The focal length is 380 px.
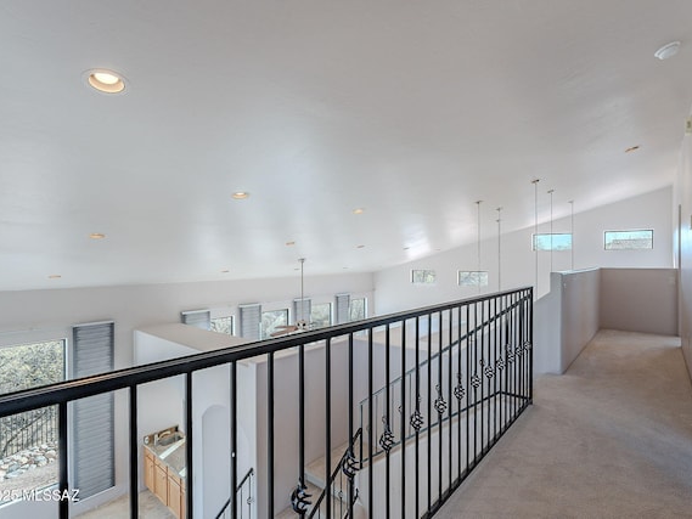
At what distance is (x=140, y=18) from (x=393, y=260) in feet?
31.1

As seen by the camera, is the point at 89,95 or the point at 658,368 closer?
the point at 89,95

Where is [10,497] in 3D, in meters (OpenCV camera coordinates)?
(-4.96, 3.53, 5.88)

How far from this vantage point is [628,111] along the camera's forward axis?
3.47 metres

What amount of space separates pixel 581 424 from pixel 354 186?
2915 mm

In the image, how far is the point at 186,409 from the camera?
0.93 metres

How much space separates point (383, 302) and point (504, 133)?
30.2ft

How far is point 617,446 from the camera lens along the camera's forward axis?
2427 mm

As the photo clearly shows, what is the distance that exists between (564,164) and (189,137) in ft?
14.0

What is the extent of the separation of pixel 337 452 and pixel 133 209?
4.45 m

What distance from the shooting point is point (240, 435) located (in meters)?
5.07

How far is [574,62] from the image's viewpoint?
2.42m

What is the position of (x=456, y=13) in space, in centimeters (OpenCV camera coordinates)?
(54, -118, 181)

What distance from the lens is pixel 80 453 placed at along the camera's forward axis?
6.26 m

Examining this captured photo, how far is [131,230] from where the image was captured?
13.8ft

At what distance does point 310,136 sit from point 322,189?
114 centimetres

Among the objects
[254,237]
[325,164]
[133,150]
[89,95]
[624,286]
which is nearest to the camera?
[89,95]

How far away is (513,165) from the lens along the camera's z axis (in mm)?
4304

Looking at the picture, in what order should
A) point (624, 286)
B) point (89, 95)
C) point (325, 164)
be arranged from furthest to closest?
point (624, 286)
point (325, 164)
point (89, 95)

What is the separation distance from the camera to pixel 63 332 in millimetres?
6200

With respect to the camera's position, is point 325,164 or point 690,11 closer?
point 690,11

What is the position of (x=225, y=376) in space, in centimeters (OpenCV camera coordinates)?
(-150, 146, 485)

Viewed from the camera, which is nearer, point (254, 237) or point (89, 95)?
point (89, 95)
